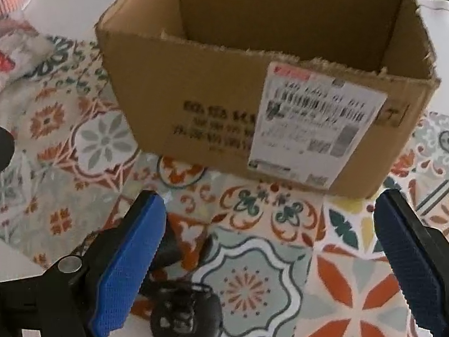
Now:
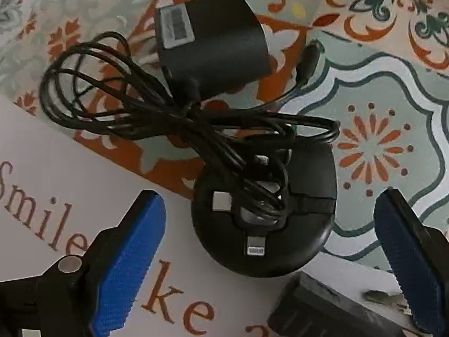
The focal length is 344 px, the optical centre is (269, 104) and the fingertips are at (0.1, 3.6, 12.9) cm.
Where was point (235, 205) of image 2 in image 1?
[171, 322]
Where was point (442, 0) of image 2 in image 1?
[297, 193]
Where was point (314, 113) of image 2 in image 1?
[211, 276]
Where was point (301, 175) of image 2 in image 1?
[203, 308]
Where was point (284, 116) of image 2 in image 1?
[190, 284]
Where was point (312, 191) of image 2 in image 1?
[209, 316]
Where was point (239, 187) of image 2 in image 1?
[171, 316]
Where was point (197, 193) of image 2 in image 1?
[152, 317]
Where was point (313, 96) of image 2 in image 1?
[211, 265]
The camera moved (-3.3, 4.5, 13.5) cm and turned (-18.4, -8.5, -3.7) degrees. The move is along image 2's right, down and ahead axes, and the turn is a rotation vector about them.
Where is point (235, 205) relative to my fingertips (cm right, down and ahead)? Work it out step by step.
Same point in image 1: (171, 322)
Lens distortion: too large to triangulate
Depth by eye ≈ 11.6 cm
Right of the camera = (x - centre x) * depth / focal length = (235 - 269) * 11.6 / 344 = -1.1 cm
Down from the camera = (y - centre y) * depth / focal length = (205 - 104) * 11.6 / 344 = 3.4 cm
From the fingertips = (right, down, depth) - fingertips = (-1.1, 3.4, 11.6) - (0.1, 3.6, 12.9) = (-1.2, -0.2, -1.3) cm
Between the fingers? yes
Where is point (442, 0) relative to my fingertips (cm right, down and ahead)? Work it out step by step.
Same point in image 1: (297, 193)
Lens distortion: too large to triangulate
Depth by eye ≈ 18.0 cm
Right of the camera ≈ 10.4 cm
Down from the camera ≈ -6.2 cm
From the fingertips = (right, down, depth) - fingertips = (10.4, -6.2, 18.0) - (0.1, 3.6, 12.9) = (10.3, -9.8, 5.1) cm
Between the fingers? no
